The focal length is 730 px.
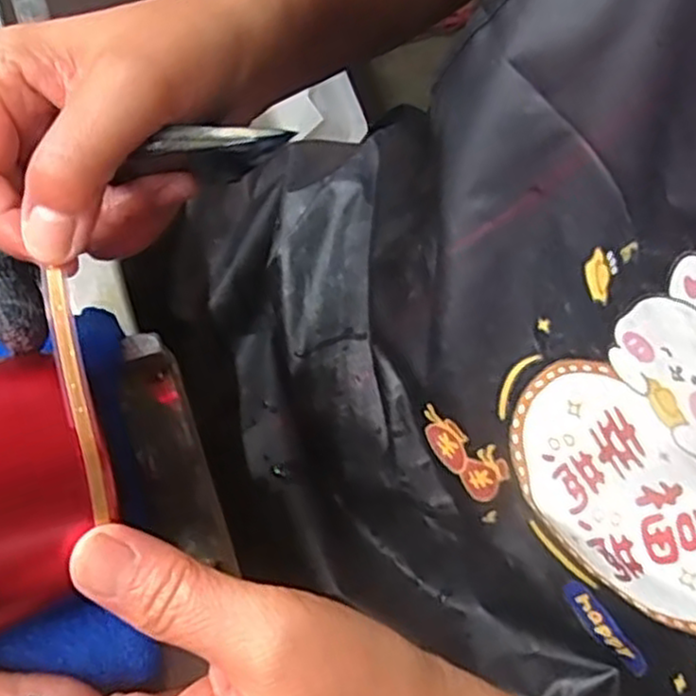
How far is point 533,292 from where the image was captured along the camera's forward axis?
9.90 inches

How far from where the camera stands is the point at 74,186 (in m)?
0.19

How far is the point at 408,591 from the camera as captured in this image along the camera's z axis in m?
0.34

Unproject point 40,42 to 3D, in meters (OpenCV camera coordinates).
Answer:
(-0.093, -0.093, 0.207)

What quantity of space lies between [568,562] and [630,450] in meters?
0.06

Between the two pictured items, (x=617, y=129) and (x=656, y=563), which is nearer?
(x=617, y=129)

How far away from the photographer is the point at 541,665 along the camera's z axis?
0.989 feet

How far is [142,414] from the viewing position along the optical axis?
27.8 centimetres

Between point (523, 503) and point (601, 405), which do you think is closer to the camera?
point (601, 405)

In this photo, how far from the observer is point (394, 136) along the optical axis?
412 millimetres

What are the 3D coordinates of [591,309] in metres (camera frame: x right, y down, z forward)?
(0.072, -0.012, 0.230)

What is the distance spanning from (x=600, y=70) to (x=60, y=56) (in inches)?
6.10

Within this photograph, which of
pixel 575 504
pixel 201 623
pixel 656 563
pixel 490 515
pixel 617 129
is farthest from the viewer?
pixel 490 515

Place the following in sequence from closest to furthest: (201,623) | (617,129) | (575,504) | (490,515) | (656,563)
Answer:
(201,623) → (617,129) → (656,563) → (575,504) → (490,515)

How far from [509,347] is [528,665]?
130mm

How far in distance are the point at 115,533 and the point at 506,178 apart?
0.16 metres

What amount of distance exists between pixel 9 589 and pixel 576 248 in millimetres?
190

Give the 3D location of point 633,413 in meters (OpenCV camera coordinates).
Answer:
(0.082, 0.019, 0.229)

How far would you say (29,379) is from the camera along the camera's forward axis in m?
0.21

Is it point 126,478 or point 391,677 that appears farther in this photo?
point 126,478

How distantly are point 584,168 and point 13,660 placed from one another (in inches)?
8.61

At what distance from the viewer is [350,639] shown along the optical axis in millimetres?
194

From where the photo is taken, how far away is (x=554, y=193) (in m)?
0.23
